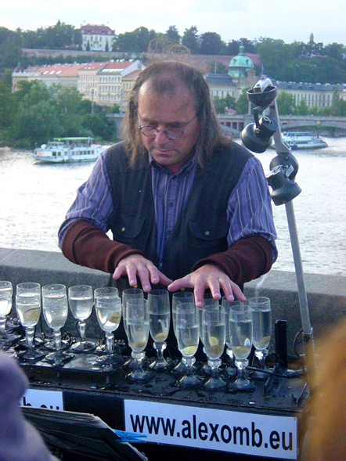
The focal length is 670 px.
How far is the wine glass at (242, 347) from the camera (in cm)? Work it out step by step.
Endpoints: (240, 304), (242, 391)
Actual span ≈ 29.9 cm
Span in pixels = √((242 − 240)² + (391 − 304)²) = 87 px
Depth = focal length × actual span / span in pixels = 670 × 29.9 / 87 = 230.3 cm
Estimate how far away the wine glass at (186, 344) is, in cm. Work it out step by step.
Endpoints: (187, 302), (188, 386)
Actual span ≈ 29.4 cm
Span in pixels = √((188 − 187)² + (386 − 302)²) = 84 px
Depth = focal length × actual span / span in pixels = 670 × 29.4 / 84 = 234.5 cm
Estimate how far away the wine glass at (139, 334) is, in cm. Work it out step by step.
Endpoints: (136, 298), (139, 381)
Actual span ≈ 29.7 cm
Span in pixels = √((139 − 136)² + (381 − 298)²) = 83 px
Depth = focal length × actual span / span in pixels = 670 × 29.7 / 83 = 239.7 cm
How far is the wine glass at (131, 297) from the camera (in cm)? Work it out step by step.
Endpoints: (131, 287), (131, 366)
Actual span ≈ 29.6 cm
Span in pixels = 366 − 287 = 79 px
Depth = focal length × actual span / span in pixels = 670 × 29.6 / 79 = 251.0 cm
